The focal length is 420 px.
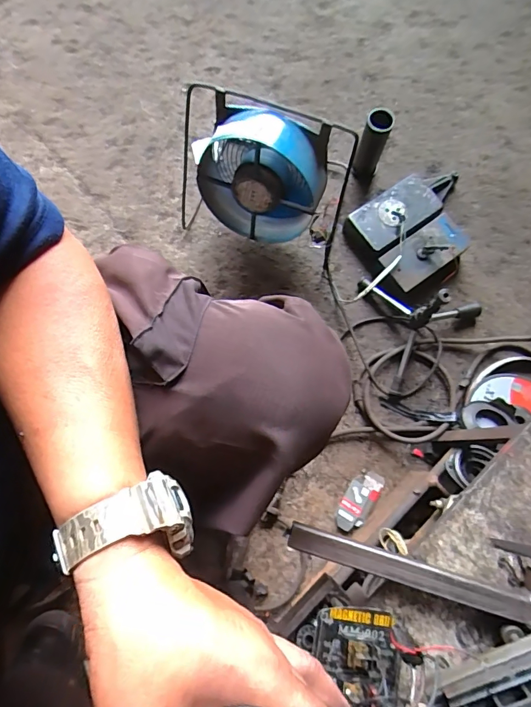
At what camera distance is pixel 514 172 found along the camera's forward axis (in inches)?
33.27

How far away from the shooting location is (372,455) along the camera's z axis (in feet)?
2.409

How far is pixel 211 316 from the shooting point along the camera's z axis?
11.71 inches

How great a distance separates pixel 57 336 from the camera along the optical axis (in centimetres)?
25.4

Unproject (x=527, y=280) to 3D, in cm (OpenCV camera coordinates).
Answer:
(49.7, -13.8, 79.8)

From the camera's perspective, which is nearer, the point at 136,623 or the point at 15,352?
the point at 136,623

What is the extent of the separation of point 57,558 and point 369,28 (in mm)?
1101

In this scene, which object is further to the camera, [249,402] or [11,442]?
[11,442]

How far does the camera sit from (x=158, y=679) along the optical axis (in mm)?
186

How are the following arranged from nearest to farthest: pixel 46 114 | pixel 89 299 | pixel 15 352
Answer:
1. pixel 15 352
2. pixel 89 299
3. pixel 46 114

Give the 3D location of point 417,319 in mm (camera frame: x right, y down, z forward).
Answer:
(260, -57, 720)

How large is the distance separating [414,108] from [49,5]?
2.646 feet

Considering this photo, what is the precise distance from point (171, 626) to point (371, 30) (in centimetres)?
111.0

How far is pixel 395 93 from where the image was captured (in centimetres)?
87.5

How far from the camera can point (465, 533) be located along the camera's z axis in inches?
16.85

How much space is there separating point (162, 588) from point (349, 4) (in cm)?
113.9

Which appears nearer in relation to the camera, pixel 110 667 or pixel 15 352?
pixel 110 667

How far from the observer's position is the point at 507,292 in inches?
31.25

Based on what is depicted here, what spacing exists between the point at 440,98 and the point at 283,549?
3.093 feet

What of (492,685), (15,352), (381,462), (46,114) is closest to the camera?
(15,352)

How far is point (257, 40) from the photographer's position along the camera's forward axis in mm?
866

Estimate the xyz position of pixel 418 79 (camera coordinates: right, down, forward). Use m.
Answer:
(0.319, -0.572, 0.878)

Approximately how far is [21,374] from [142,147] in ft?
2.466
